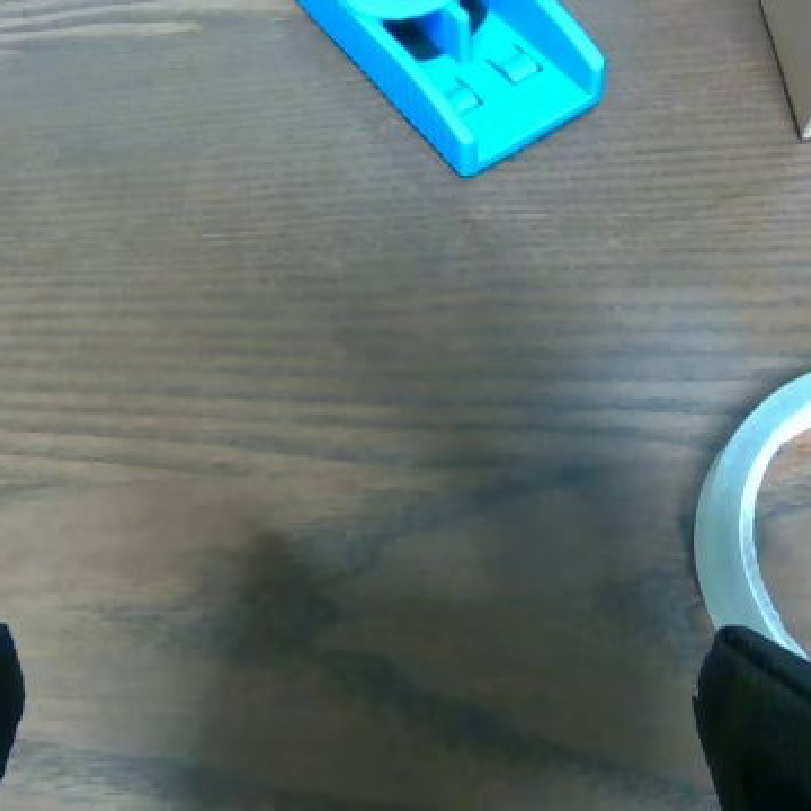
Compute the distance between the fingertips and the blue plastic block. 19.7 centimetres
